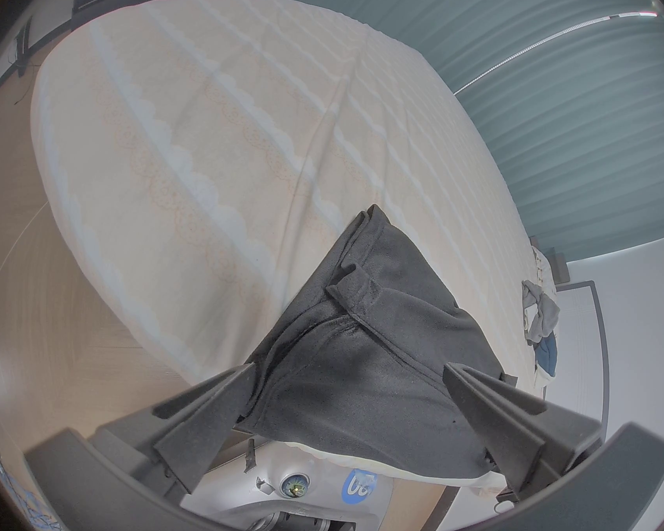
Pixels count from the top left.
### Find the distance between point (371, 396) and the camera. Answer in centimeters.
Point (371, 396) sits about 12.9 cm away.

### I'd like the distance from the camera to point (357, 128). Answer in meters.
About 0.209 m from the camera.

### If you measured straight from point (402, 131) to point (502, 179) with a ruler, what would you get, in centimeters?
approx 112.2 cm

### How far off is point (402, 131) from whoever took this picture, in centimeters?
About 27.0 cm.

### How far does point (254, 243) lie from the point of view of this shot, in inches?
The camera is 4.9 in from point (254, 243).

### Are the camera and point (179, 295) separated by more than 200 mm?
No.

